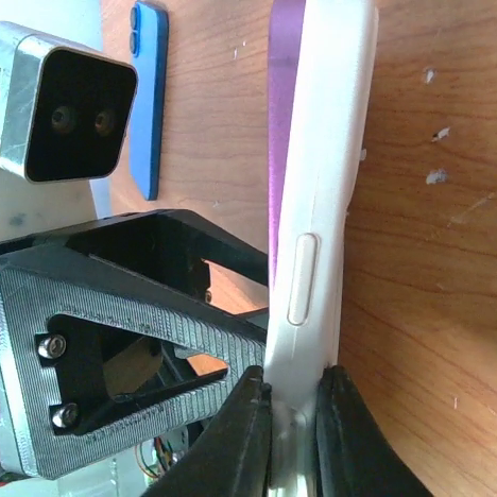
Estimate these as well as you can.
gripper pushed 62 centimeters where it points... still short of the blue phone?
No.
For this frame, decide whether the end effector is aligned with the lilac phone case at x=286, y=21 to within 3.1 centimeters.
No.
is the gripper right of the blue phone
Yes.
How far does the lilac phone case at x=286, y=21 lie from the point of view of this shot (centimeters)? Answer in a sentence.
In camera coordinates, the lilac phone case at x=286, y=21 has a depth of 9 centimeters.
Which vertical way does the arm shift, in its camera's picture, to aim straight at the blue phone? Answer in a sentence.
To point right at the blue phone, the image-frame shift for the gripper is up.
